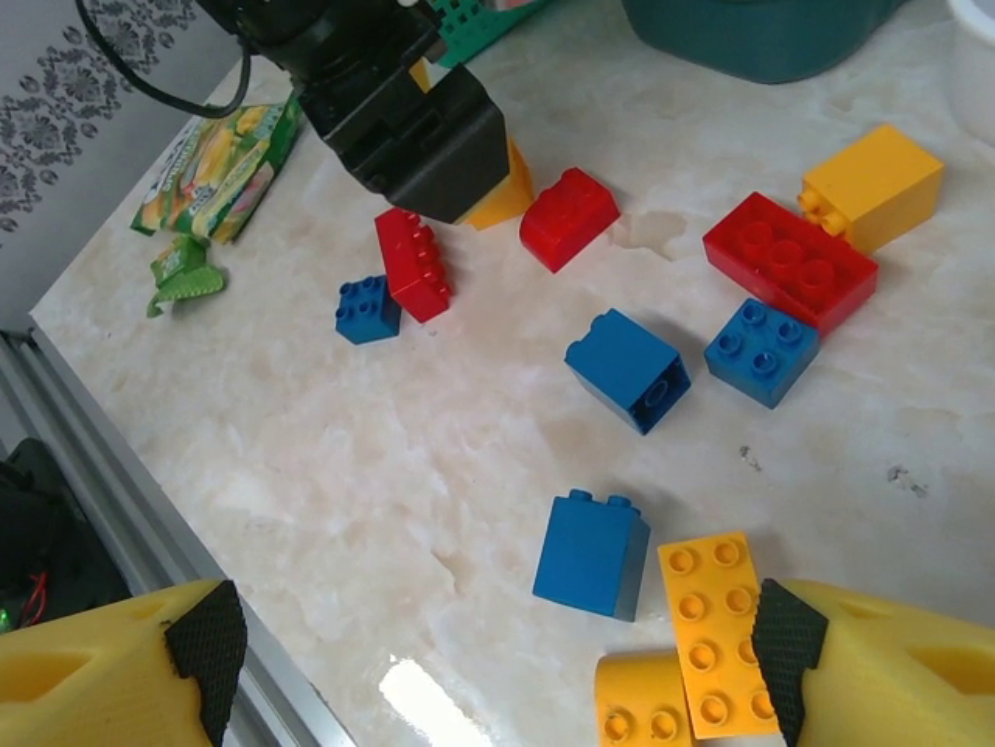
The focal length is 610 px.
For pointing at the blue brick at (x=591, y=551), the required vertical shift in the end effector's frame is down.
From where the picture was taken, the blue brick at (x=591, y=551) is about 22.5 centimetres away.
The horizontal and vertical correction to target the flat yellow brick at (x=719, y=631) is 7.5 centimetres to the right and 9.5 centimetres down.
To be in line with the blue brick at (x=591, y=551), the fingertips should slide 3.4 centimetres to the right.
